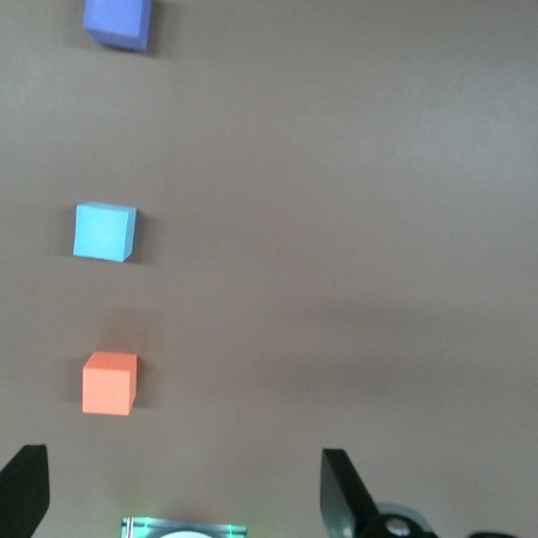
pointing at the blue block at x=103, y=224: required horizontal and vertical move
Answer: left: 5 inches, up: 4 inches
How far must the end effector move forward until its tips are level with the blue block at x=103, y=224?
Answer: ~16 inches
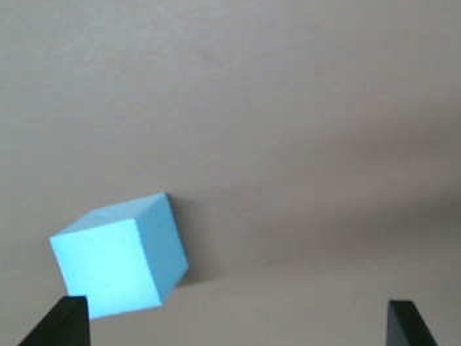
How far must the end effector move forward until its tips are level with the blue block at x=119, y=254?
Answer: ~6 inches
